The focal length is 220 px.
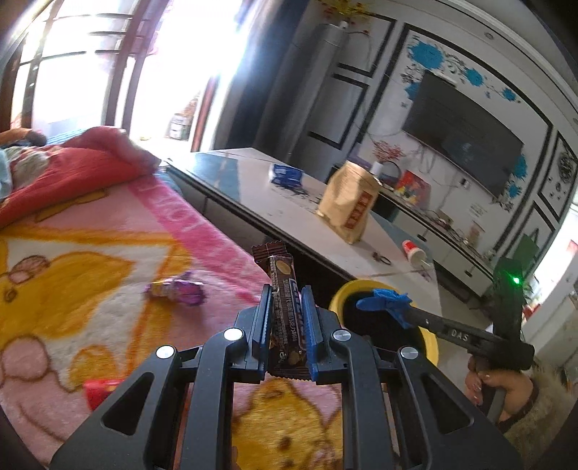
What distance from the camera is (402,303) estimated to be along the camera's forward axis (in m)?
0.25

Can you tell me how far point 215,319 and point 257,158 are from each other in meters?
1.17

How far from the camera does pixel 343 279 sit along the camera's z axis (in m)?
0.63

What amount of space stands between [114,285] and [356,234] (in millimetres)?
738

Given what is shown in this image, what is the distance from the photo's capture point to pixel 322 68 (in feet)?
5.41

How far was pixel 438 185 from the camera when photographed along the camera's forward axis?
5.912 feet

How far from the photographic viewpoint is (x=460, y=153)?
1.53 m

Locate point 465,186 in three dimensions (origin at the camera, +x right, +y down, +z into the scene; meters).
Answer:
(1.770, -0.512, 1.642)

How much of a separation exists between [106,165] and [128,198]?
100 mm

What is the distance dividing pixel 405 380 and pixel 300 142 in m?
2.36

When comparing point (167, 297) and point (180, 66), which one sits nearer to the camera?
point (167, 297)

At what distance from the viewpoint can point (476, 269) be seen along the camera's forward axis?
1.50 metres

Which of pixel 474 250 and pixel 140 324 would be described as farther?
pixel 474 250

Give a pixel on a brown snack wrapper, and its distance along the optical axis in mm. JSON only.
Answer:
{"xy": [284, 307], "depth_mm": 109}

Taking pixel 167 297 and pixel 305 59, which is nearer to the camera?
pixel 167 297

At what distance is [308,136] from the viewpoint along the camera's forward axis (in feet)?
7.43

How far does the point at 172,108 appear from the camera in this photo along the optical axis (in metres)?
2.10

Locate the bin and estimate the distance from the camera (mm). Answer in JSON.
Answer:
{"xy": [430, 347], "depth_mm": 368}

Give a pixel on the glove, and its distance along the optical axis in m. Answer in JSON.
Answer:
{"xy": [383, 298], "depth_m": 0.265}

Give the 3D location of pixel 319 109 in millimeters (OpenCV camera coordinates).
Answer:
(347, -1401, 2114)
